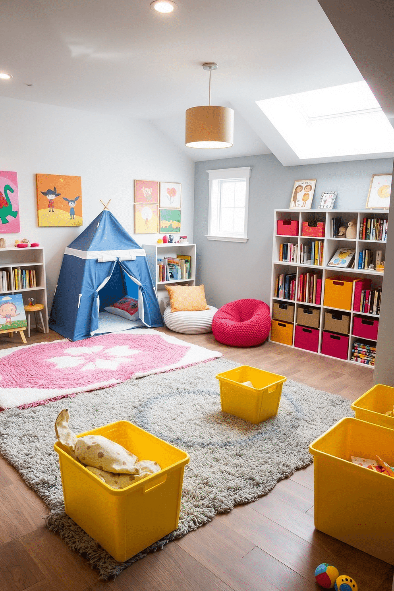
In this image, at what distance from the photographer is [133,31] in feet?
8.75

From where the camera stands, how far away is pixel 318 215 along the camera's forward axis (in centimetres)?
450

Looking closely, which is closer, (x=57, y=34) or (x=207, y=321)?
(x=57, y=34)

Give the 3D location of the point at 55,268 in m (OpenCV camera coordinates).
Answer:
(-1.61, -0.30, 4.98)

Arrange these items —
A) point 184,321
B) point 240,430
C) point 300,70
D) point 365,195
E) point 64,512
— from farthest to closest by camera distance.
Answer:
point 184,321 → point 365,195 → point 300,70 → point 240,430 → point 64,512

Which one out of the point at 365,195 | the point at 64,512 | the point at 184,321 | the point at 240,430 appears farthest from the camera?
the point at 184,321

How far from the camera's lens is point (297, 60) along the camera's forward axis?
9.93 ft

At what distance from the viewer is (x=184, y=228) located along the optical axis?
19.6 ft

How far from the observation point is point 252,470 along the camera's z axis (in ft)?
7.54

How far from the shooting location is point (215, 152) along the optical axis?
538cm

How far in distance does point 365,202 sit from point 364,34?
2.41m

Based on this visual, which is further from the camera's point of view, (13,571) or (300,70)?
(300,70)

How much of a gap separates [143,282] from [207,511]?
3.31 meters

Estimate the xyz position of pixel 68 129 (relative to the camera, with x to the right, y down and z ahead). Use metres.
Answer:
(-1.41, -1.82, 4.81)

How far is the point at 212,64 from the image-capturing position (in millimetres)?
3195

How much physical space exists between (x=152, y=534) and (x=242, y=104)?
11.7 ft

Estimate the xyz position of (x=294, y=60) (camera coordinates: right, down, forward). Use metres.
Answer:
(0.68, -1.63, 3.04)

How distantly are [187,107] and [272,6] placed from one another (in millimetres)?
2348

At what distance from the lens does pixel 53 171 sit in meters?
4.77

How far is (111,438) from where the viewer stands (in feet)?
7.07

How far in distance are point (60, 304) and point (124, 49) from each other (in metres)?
2.79

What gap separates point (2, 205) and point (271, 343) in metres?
3.13

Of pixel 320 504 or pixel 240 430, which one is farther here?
pixel 240 430
